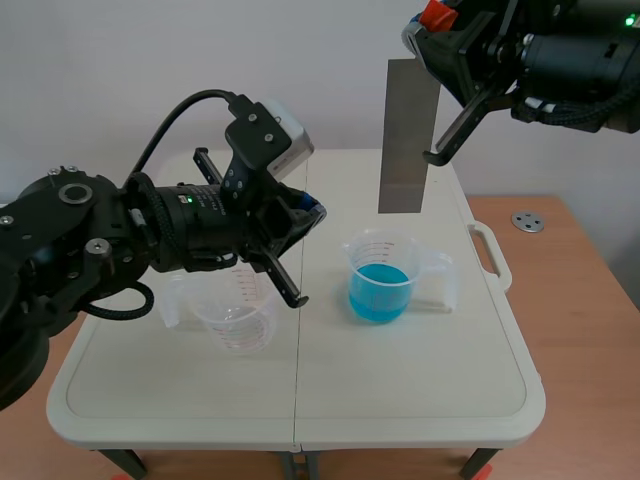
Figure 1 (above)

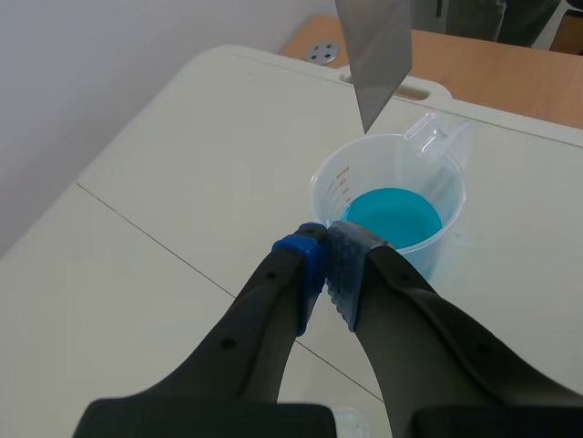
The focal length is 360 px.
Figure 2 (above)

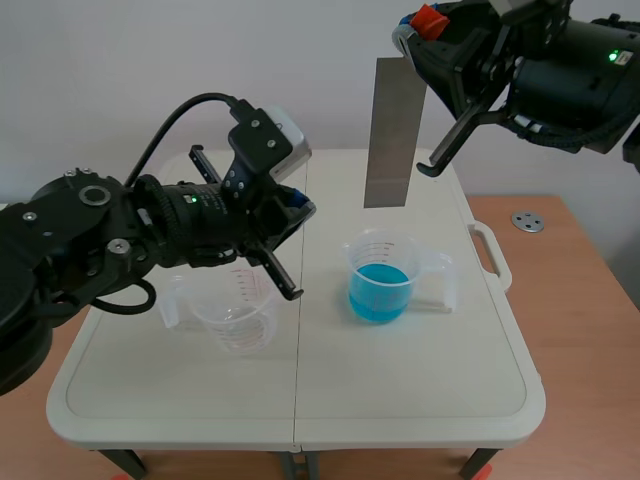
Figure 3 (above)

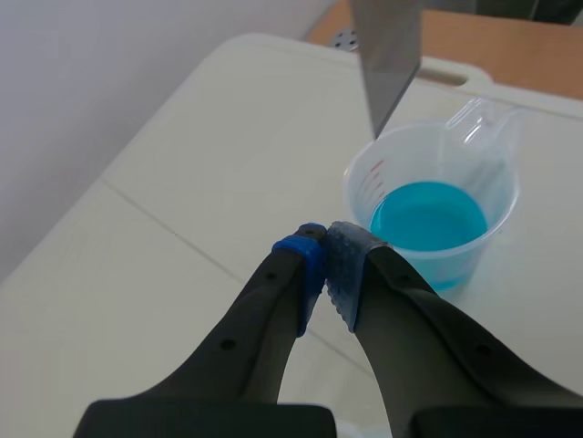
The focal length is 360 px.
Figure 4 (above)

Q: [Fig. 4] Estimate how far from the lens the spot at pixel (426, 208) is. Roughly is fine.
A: Close to 27 centimetres.
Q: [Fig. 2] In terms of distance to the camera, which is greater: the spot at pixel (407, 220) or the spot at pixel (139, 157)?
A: The spot at pixel (139, 157) lies farther out.
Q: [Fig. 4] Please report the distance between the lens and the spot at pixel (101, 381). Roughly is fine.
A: The camera is 31 centimetres from the spot at pixel (101, 381).
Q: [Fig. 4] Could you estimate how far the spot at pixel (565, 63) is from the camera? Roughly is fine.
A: Approximately 53 centimetres.
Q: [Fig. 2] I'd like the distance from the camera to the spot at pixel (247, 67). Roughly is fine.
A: 45 centimetres.
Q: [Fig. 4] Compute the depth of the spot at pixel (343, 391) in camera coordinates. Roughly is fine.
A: 24 centimetres, roughly.
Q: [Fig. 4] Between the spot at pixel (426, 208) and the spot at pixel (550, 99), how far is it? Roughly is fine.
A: approx 15 centimetres
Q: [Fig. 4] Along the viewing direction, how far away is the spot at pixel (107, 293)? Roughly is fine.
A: Roughly 35 centimetres.
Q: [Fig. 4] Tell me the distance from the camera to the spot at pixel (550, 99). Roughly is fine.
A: Looks like 29 centimetres.
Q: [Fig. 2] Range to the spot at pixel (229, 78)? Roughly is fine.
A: The spot at pixel (229, 78) sits about 45 centimetres away.
